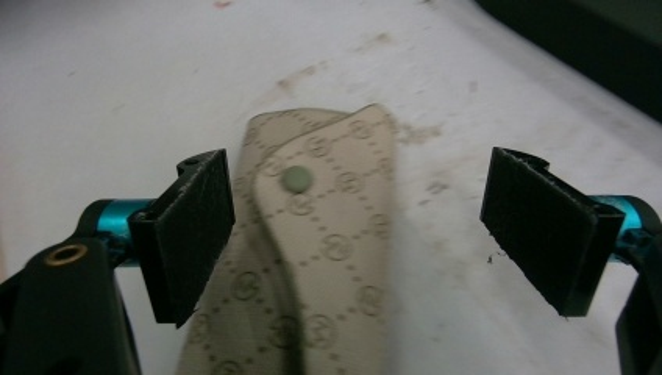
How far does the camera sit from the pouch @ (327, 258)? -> 4.3 inches.
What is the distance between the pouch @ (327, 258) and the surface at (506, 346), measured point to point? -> 2.6 inches.
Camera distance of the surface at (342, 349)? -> 3.7 inches.
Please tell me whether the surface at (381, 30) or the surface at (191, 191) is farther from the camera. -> The surface at (381, 30).
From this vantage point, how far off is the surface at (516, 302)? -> 4.7 inches.
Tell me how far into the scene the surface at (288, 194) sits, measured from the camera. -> 4.8 inches.
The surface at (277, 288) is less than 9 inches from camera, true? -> Yes.
